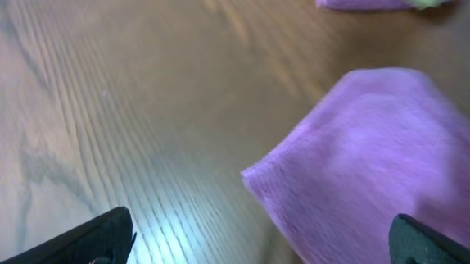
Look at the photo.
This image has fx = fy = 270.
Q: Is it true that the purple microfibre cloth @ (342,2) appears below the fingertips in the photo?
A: No.
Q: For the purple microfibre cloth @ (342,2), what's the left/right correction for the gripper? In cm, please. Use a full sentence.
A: Lining my fingers up with the purple microfibre cloth @ (342,2) takes a sideways move of 7.2 centimeters right.
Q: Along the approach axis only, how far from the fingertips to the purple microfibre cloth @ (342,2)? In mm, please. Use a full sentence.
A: The purple microfibre cloth @ (342,2) lies ahead of the gripper tips, along the gripper axis, by 190 millimeters.
